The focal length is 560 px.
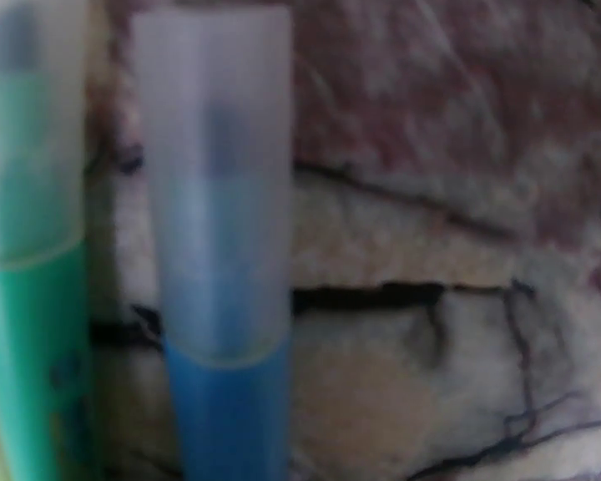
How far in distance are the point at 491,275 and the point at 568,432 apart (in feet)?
0.136

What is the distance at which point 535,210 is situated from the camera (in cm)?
6.7

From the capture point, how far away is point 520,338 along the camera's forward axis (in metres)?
0.077

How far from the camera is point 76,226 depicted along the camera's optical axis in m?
0.059

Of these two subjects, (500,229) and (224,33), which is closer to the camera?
(224,33)

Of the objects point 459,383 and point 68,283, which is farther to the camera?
point 459,383

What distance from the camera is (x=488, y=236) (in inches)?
2.71

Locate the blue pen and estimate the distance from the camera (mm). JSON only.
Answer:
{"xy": [228, 429], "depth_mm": 63}

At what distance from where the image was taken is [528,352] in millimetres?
78

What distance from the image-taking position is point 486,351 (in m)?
0.077

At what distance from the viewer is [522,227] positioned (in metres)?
0.068

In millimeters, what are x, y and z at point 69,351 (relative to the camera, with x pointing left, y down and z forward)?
(27, 14, 63)

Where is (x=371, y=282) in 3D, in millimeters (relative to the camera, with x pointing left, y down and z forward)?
(-9, 5, 71)

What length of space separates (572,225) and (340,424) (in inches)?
1.75

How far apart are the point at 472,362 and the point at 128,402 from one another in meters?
0.051

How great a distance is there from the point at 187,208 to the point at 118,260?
0.067 ft

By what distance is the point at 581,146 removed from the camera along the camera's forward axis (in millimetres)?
64

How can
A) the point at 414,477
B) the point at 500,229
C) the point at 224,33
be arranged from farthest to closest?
the point at 414,477, the point at 500,229, the point at 224,33
